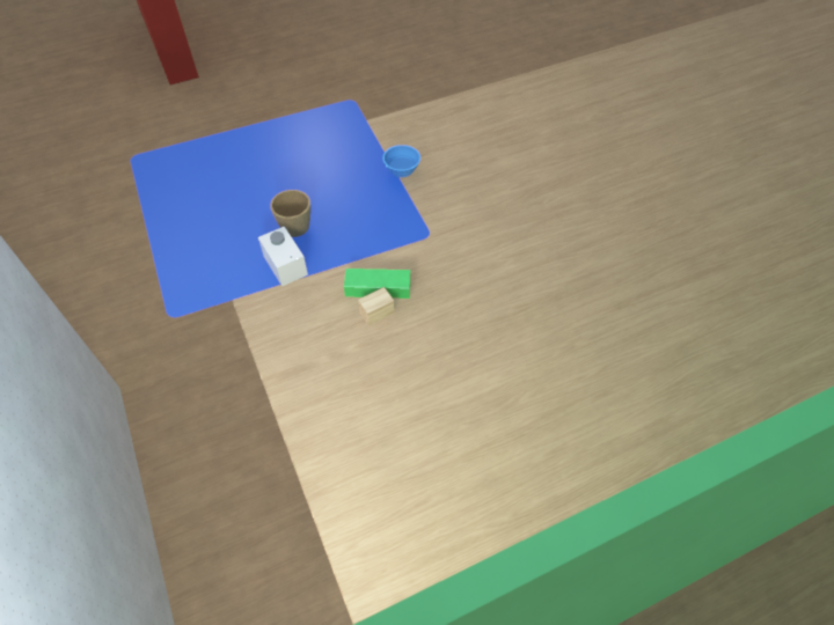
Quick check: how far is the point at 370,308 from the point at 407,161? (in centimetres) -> 38.6
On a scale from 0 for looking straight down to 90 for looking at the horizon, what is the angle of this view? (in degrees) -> 35
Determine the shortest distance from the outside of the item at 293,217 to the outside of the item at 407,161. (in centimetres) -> 17.9
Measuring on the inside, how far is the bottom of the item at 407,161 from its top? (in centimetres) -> 2.2
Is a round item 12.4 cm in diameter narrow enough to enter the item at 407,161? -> No.
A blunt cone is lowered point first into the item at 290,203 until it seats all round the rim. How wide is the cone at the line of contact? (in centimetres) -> 6.4
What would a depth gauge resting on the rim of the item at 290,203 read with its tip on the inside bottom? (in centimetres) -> 5.4
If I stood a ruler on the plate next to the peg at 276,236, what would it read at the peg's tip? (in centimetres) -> 0.9
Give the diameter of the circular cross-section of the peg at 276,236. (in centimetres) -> 2.5
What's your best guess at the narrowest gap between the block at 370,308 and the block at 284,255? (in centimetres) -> 12.5
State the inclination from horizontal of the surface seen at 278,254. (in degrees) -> 1
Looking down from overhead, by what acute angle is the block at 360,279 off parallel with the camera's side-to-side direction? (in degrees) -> 2
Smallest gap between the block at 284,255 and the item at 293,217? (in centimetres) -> 1.2
